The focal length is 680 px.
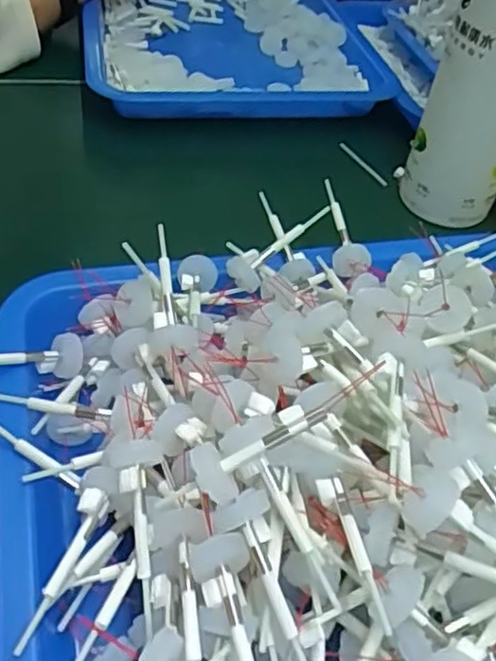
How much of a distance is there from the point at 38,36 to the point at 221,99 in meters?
0.179

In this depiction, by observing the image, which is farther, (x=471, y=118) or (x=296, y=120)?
(x=296, y=120)

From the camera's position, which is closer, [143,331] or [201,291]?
[143,331]

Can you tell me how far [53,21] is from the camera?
0.623 meters

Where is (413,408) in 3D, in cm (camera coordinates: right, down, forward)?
(6.3, 2.9, 26.6)

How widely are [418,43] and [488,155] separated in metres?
0.262

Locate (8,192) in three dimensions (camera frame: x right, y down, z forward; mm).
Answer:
(-203, -117, 564)

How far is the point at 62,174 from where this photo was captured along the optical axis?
554 mm

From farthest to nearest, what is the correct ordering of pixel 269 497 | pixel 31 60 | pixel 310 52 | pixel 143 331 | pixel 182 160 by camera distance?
pixel 310 52
pixel 31 60
pixel 182 160
pixel 143 331
pixel 269 497

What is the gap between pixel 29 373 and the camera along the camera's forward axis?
32.3 cm

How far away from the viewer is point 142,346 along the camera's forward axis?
0.316 m

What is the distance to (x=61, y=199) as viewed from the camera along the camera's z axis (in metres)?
0.548

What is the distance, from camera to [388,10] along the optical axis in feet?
2.208

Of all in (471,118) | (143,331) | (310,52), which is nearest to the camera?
(143,331)

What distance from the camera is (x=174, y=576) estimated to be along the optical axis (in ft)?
0.849

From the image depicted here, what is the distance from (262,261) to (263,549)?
16.6 cm

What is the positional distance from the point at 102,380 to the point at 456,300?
0.171 meters

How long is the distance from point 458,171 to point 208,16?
1.272 feet

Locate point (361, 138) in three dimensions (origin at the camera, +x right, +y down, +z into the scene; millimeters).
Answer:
(93, -158, 549)

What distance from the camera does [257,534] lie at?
244 mm

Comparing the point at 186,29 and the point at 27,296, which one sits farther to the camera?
the point at 186,29

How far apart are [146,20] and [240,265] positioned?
0.426 meters

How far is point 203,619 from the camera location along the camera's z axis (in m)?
0.240
